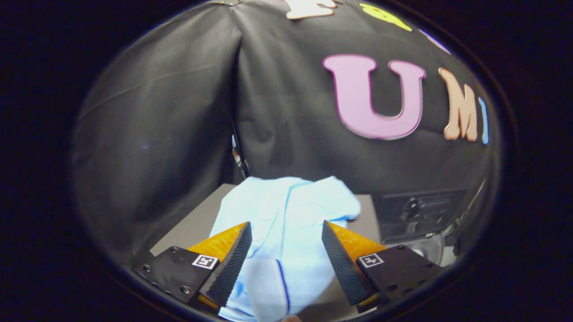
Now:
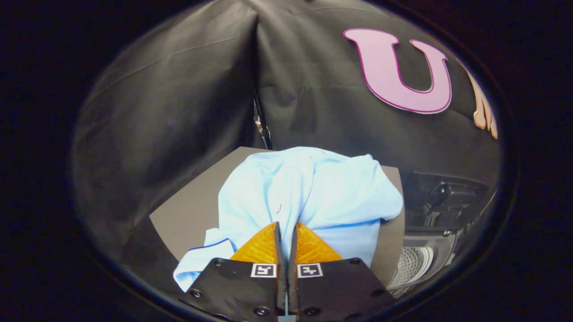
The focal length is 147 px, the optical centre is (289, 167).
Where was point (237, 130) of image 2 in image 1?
[218, 168]
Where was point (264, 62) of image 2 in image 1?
[244, 96]
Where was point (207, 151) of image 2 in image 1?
[191, 189]
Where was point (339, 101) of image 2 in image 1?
[313, 135]
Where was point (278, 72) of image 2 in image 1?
[256, 106]
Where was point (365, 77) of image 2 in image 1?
[338, 110]
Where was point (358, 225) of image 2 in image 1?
hidden
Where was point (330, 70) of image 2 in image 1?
[306, 105]
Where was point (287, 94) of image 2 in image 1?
[265, 129]
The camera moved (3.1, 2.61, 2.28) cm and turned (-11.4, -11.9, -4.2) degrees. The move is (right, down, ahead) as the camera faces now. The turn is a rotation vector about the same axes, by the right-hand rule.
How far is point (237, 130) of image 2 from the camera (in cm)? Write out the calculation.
In image 1: (218, 168)
Lens distortion: too large to triangulate
Depth ≈ 38.2 cm
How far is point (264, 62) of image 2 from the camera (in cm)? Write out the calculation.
In image 1: (244, 96)
Lens distortion: too large to triangulate
Depth ≈ 31.1 cm
